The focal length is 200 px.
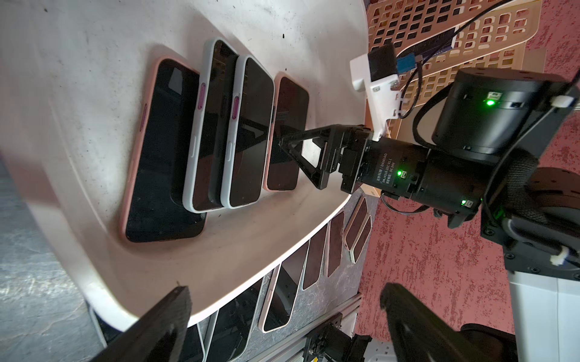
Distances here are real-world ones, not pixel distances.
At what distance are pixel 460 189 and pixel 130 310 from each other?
0.279 meters

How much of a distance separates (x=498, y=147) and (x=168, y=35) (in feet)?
0.968

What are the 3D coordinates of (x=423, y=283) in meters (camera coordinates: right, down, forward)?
(0.465, 0.333, 0.694)

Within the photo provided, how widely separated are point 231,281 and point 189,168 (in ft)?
0.331

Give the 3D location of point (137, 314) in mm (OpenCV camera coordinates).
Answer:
(-89, 75, 119)

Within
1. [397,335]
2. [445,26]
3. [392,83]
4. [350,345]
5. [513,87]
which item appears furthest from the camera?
[350,345]

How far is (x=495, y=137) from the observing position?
0.558ft

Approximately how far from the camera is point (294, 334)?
436 millimetres

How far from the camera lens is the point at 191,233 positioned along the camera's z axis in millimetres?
205

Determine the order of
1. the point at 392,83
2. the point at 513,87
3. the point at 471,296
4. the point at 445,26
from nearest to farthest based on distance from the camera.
the point at 513,87
the point at 392,83
the point at 445,26
the point at 471,296

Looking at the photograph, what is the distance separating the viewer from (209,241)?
0.218m

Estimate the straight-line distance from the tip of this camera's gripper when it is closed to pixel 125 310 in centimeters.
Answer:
9.3

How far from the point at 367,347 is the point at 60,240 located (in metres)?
0.539

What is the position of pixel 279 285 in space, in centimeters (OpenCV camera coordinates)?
(-1.5, 16.6, 33.9)

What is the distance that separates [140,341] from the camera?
0.214ft

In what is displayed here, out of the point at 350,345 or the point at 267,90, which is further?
the point at 350,345

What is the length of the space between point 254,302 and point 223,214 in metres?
0.146

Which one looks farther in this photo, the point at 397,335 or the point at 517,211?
the point at 517,211

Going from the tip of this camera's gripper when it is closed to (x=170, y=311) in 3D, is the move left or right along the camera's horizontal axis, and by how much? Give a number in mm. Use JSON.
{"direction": "left", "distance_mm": 47}

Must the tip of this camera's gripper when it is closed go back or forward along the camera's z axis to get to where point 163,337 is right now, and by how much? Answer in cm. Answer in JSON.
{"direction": "back", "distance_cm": 1.8}

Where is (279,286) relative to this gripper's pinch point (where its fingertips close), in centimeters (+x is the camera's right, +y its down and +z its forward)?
(-1.4, 11.8, 24.7)

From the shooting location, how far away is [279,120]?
28.7 cm

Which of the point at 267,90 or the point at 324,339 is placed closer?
the point at 267,90

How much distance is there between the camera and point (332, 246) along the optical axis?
0.485 metres

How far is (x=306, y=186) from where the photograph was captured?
1.152 feet

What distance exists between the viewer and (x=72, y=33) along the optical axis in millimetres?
132

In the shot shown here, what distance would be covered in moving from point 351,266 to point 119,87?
682mm
